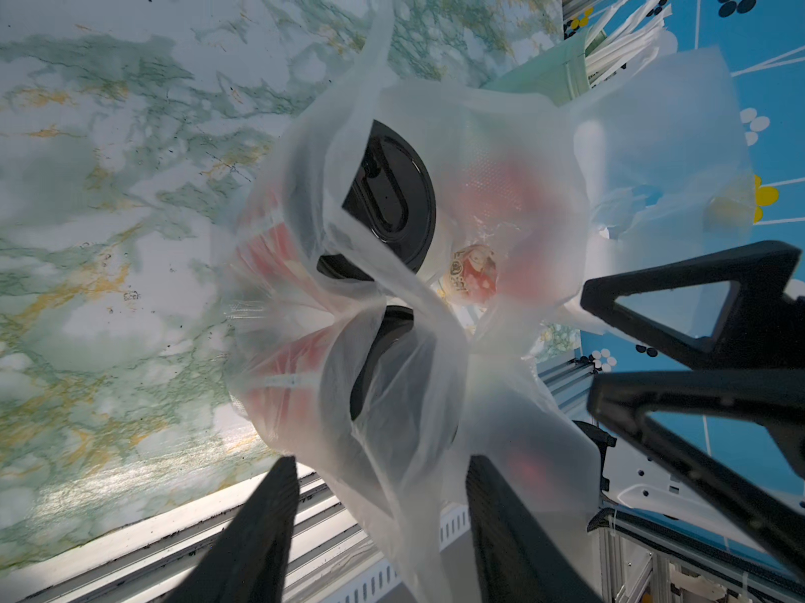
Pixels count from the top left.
- the black lid at (389, 199) along-axis offset from the gripper tips: 0.109 m
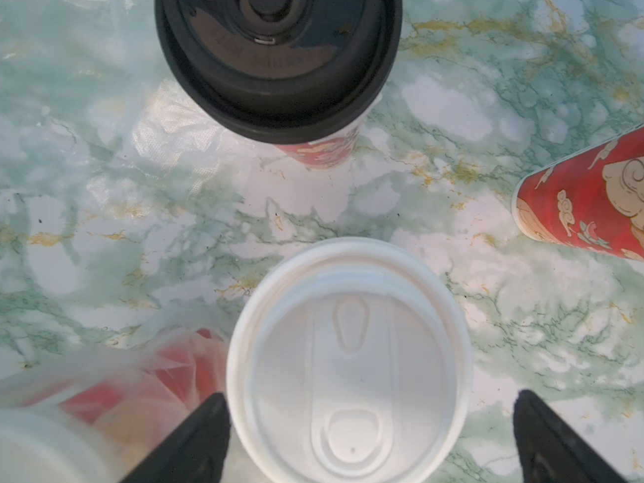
- the white-lidded cup at (351, 353) along-axis offset from the gripper tips: 0.018 m
